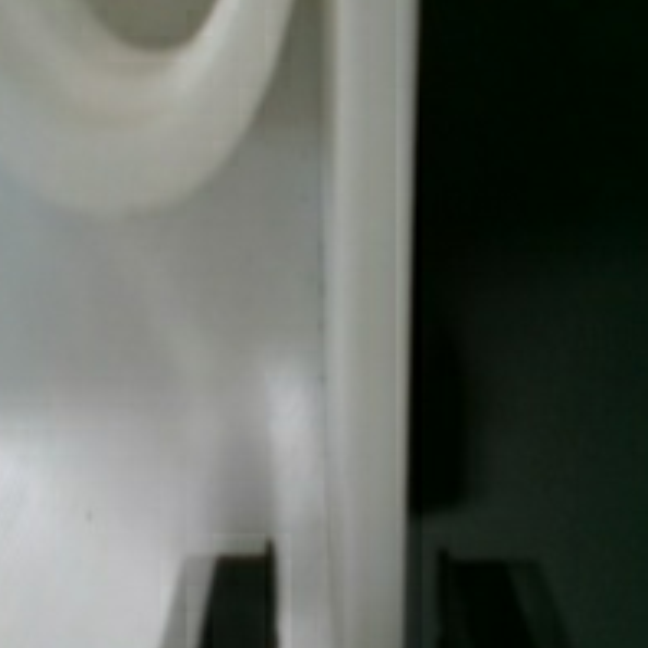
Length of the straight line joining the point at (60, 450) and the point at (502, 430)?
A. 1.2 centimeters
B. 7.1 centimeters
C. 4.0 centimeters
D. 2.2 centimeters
B
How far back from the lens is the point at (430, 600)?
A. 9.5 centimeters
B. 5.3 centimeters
A
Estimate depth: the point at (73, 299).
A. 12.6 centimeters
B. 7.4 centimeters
B
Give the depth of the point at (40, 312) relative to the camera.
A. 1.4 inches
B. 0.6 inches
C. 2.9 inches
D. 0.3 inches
C
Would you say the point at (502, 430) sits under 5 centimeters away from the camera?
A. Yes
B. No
B
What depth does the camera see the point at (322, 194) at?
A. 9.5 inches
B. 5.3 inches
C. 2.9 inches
C
